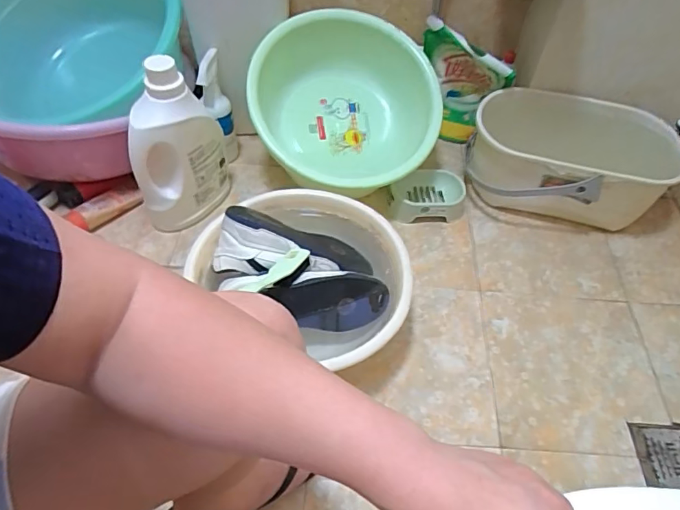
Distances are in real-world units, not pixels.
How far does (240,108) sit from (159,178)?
0.31 m

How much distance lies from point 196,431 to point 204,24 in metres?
0.92

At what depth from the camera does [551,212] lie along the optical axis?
98.1 cm

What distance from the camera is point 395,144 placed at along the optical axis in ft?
3.53

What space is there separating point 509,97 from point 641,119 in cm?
25.5

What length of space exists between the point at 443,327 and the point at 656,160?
489 millimetres

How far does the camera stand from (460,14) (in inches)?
41.69

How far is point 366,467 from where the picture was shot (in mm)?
263

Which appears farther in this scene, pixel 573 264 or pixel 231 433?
pixel 573 264

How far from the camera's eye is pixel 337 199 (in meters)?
0.86

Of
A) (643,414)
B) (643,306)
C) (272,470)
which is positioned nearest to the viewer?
(272,470)

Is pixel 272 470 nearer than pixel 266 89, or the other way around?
pixel 272 470

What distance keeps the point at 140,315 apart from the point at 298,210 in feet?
2.02

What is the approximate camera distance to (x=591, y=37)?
91.1 cm

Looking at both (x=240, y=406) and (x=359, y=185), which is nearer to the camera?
(x=240, y=406)

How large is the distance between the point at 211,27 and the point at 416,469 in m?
0.96

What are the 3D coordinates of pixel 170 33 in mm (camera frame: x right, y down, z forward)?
(-352, -463, 1026)

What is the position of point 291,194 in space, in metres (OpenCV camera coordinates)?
(-0.085, -0.107, 0.864)

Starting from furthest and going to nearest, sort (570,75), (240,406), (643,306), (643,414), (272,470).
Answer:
(570,75) > (643,306) > (643,414) > (272,470) > (240,406)

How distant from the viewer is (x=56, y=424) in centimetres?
34.7

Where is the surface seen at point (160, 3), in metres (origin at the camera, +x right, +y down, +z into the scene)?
(-0.360, -0.506, 0.990)

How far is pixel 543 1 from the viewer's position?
92.3 cm

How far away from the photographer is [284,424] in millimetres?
267
